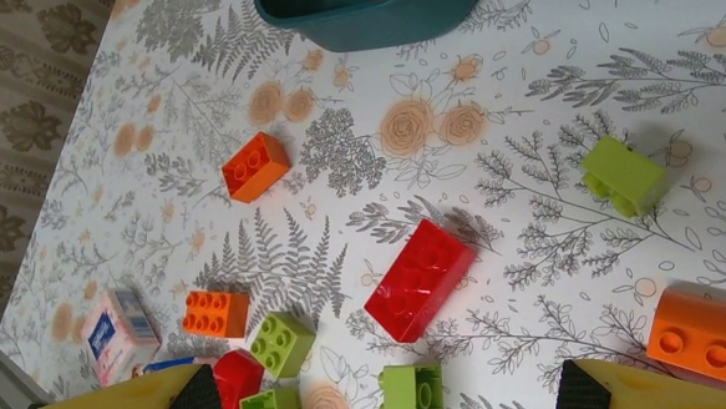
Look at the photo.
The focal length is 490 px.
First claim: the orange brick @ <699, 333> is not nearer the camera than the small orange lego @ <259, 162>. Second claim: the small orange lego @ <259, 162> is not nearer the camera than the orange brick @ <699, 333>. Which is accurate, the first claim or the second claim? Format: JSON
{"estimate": "the second claim"}

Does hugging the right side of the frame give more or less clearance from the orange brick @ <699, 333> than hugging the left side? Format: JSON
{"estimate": "less"}

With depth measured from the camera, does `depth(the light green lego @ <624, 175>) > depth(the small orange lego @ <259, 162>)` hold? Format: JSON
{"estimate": "no"}

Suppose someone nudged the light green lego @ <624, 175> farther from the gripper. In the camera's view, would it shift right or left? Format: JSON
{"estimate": "right"}

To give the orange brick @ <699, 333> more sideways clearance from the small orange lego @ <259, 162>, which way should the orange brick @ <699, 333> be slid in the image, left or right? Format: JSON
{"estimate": "right"}

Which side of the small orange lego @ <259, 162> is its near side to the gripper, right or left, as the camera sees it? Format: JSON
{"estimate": "right"}

